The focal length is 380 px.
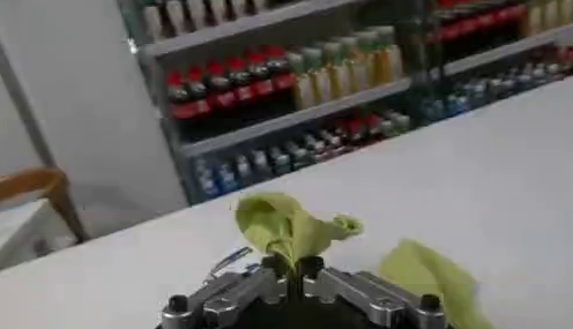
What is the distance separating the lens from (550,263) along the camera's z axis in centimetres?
32.9

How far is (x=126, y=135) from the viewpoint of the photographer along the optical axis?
179.4cm

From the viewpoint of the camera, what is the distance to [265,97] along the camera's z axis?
54.43 inches

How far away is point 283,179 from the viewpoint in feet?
2.145

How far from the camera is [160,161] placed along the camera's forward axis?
1.860m

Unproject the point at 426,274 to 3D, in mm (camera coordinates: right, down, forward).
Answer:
(122, 96, 337)

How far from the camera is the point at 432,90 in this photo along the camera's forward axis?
1.406m

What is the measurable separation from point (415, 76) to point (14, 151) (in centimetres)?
178.2

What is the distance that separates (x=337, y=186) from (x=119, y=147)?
4.981 ft

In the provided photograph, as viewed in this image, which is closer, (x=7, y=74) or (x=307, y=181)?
(x=307, y=181)

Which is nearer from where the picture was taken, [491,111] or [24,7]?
[491,111]

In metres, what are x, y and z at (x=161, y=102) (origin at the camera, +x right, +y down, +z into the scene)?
(-0.398, -0.197, 1.189)

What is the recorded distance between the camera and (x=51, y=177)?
144.7 centimetres

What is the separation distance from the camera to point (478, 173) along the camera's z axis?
507 mm

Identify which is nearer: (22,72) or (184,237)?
(184,237)

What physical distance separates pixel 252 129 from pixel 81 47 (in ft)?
3.063

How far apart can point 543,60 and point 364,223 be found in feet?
5.648
